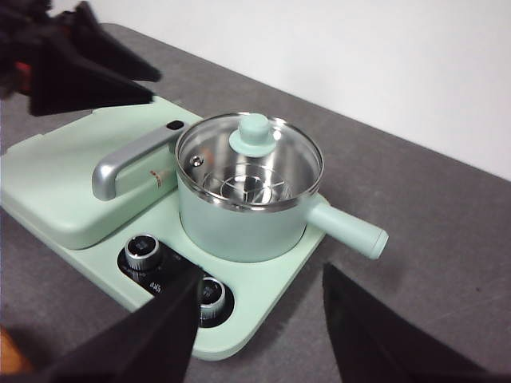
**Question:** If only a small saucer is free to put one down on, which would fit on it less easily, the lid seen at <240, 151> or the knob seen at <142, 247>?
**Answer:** The lid

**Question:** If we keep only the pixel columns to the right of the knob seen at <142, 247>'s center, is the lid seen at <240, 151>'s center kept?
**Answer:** Yes

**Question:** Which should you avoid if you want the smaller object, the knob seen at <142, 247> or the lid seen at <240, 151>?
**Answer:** The lid

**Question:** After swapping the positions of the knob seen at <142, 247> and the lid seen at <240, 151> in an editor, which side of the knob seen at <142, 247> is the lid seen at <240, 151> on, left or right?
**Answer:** Left

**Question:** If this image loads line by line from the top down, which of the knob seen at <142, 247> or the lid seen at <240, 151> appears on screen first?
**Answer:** The lid

